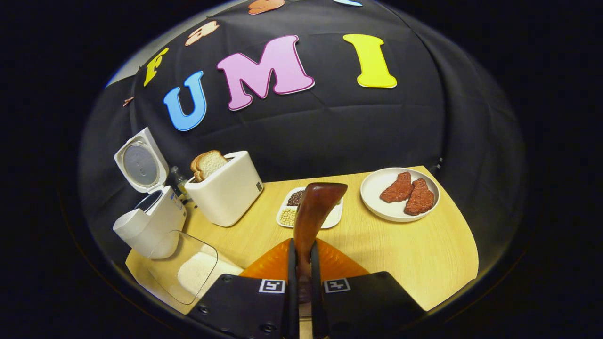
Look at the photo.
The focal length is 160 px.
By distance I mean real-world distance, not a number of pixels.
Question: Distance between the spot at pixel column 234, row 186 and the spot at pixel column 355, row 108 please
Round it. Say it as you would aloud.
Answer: Forty-eight centimetres.

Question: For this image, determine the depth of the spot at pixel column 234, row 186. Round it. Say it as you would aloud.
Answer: Thirty-eight centimetres.

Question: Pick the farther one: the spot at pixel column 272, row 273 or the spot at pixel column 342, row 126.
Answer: The spot at pixel column 342, row 126.

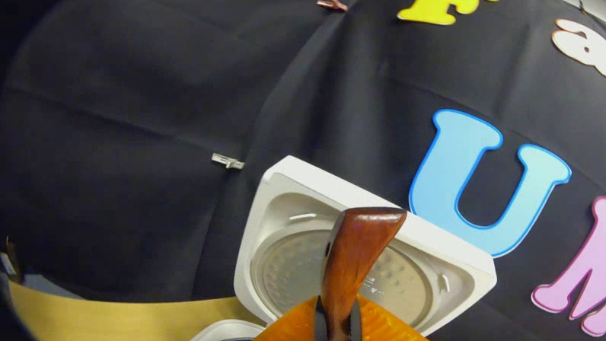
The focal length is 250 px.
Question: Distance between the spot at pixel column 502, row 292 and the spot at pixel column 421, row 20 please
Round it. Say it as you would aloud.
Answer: Eighty-two centimetres.

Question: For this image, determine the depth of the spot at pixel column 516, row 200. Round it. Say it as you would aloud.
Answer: Thirty-four centimetres.

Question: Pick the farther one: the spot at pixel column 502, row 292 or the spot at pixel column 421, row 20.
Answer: The spot at pixel column 421, row 20.

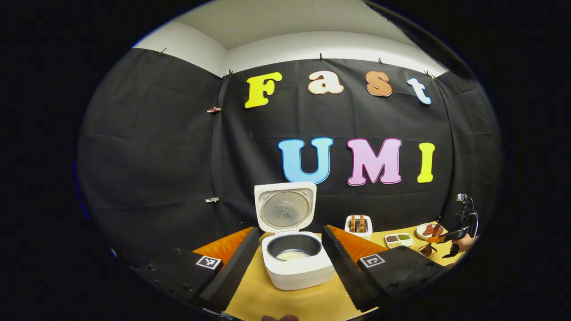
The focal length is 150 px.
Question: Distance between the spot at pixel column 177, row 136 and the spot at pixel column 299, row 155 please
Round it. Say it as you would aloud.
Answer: Seventy-eight centimetres.

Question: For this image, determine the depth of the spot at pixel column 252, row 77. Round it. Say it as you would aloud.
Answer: Ninety-three centimetres.

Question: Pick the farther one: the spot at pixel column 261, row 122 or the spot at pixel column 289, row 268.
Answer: The spot at pixel column 261, row 122.

